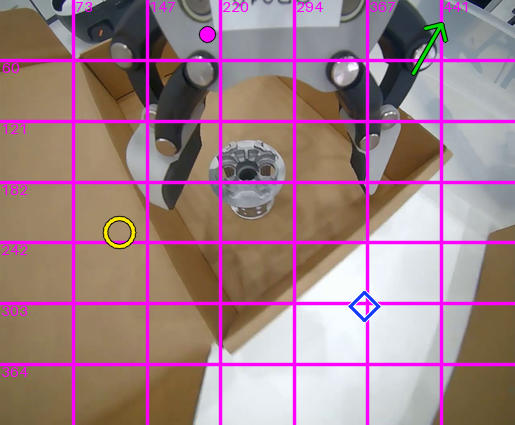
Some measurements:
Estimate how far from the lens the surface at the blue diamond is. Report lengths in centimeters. 17
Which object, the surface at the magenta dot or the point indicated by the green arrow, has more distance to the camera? point indicated by the green arrow
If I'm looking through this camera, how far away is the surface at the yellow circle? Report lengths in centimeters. 11
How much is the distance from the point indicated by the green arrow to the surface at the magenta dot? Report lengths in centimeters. 59
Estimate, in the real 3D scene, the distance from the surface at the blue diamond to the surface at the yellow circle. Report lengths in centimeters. 20
